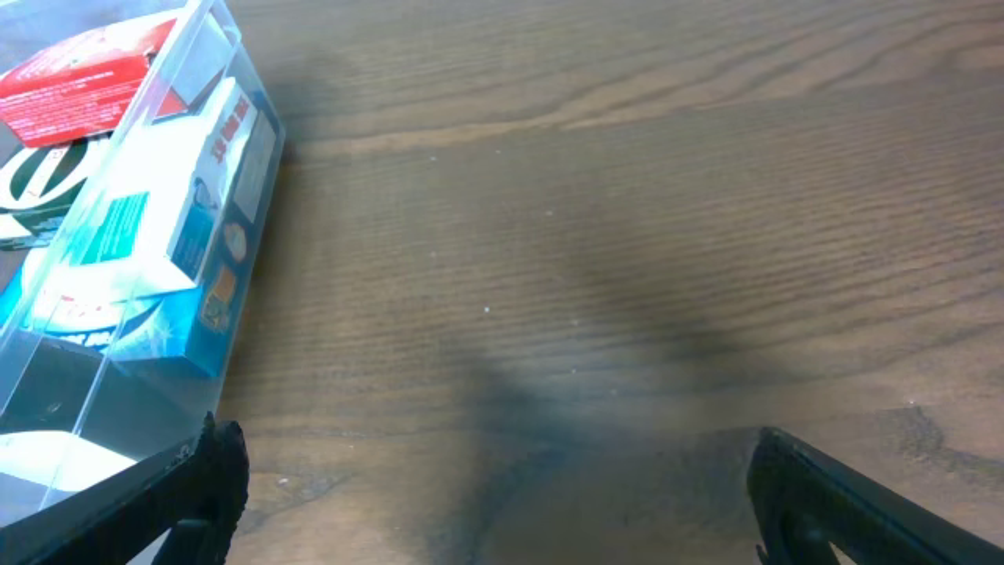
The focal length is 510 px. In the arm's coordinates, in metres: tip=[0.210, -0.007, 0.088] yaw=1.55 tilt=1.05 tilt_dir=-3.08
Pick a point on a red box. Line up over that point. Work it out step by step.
Red box: pixel (68, 91)
Where the gripper would land: (541, 548)
Offset right in the picture ~ -0.199 m
Offset up in the picture ~ 0.173 m
Picture right, in the arm's axes = (cos(yaw), sin(yaw)) = (cos(1.55), sin(1.55)) = (0.021, 1.000)
Picture up, in the arm's axes = (-sin(yaw), cos(yaw)) = (-1.000, 0.021)
Move = offset right * picture right + offset up * picture up = -0.199 * (0.021, 1.000) + 0.173 * (-1.000, 0.021) = (-0.177, -0.195) m
New position = tip + move = (0.210, -0.007) + (-0.177, -0.195) = (0.033, -0.202) m
Length of the move = sqrt((-0.177)**2 + (-0.195)**2) = 0.263 m
Lined up already (within 0.02 m)? 0.263 >= 0.02, so no
